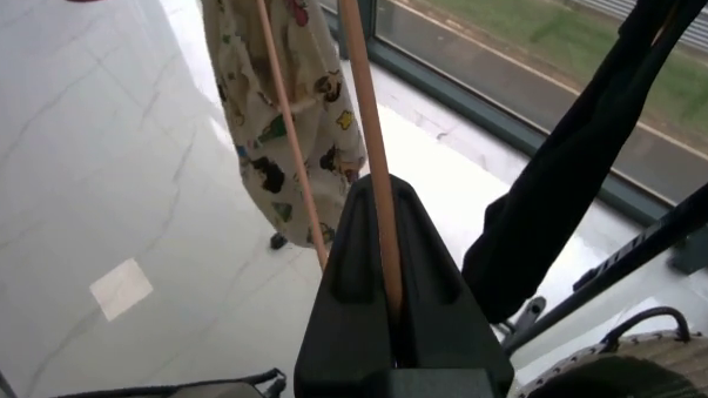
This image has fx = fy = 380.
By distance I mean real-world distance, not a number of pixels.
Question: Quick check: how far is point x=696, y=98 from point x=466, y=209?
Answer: 26.1in

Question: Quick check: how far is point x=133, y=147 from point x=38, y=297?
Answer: 23.6in

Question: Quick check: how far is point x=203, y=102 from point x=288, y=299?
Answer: 36.9in

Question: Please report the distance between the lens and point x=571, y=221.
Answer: 20.1in

